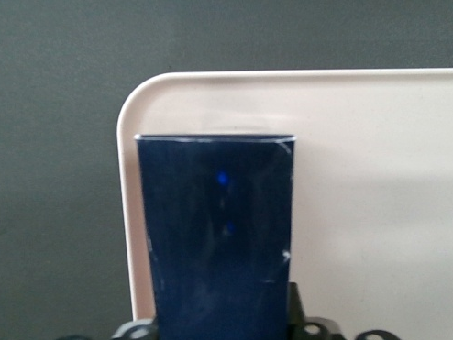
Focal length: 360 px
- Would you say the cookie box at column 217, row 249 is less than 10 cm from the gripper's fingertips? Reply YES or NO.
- YES
